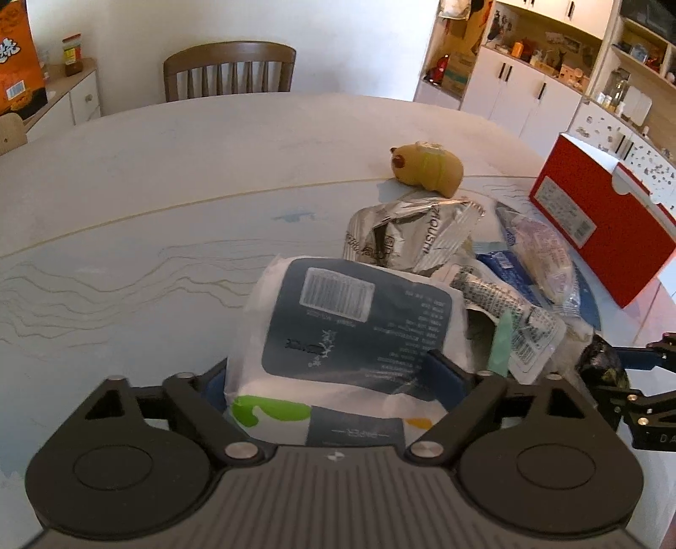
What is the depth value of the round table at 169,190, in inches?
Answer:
Looks like 9.7 inches.
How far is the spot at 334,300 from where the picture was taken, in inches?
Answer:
It's about 5.4 inches away.
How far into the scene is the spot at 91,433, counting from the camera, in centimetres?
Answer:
The spot at 91,433 sits about 5.2 centimetres away.
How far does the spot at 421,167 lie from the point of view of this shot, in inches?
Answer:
Maybe 11.3 inches.
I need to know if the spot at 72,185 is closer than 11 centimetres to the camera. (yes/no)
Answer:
no
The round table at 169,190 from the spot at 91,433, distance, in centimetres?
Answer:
Approximately 24.4 centimetres.
